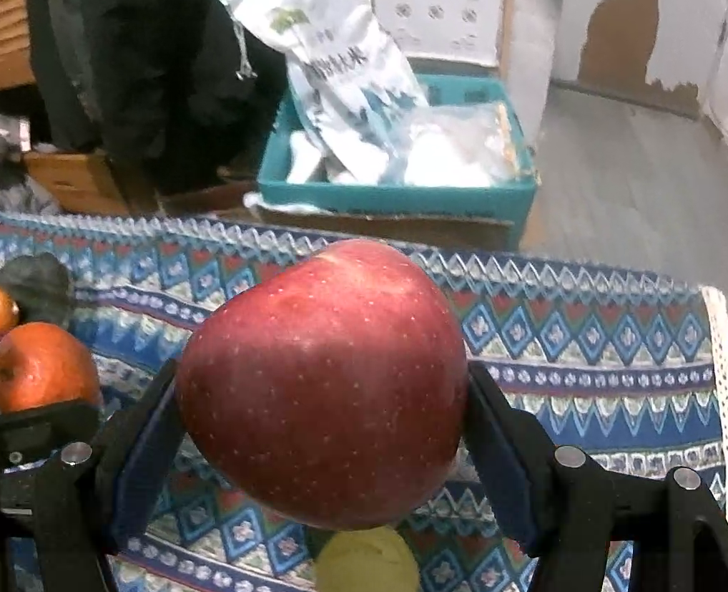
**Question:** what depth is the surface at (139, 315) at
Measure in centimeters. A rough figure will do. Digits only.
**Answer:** 37

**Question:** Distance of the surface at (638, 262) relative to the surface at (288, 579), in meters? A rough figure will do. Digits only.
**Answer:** 0.98

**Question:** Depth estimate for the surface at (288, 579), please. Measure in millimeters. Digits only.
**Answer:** 257

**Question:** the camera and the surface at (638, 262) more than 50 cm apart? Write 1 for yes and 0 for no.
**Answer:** 1

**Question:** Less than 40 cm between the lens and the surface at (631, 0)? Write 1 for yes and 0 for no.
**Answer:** 0

